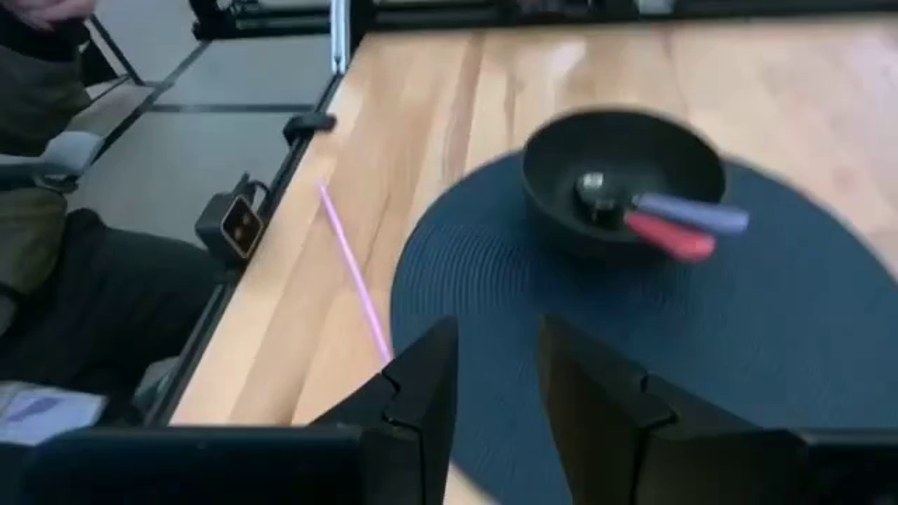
Query: Measuring the pale purple utensil handle at (716, 218)'s sideways offset from the gripper along the camera's right-to-left axis, is it negative or positive?
Result: negative
Query: To tow the dark woven placemat at (762, 327) toward the nearer side edge of the picture, do you pull it right?
Result: yes
Query: Should a rope on the pale purple utensil handle at (716, 218) be pulled rightwards to centre it in the frame?
Result: no
Query: If the red handle at (688, 244) were shoved to the right across the picture, would it head toward the middle or the edge?
Result: the edge
